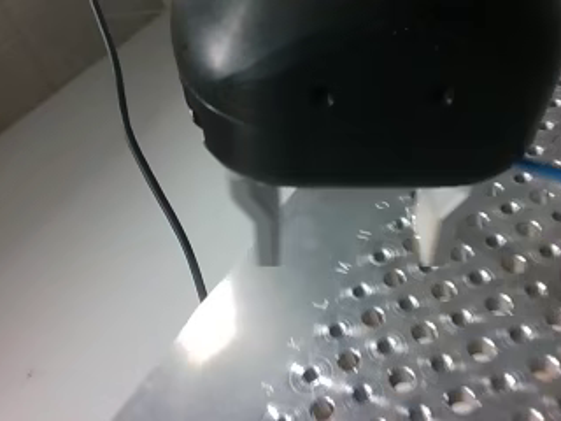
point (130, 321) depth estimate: 117.4 cm
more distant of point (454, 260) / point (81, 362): point (81, 362)
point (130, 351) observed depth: 110.7 cm
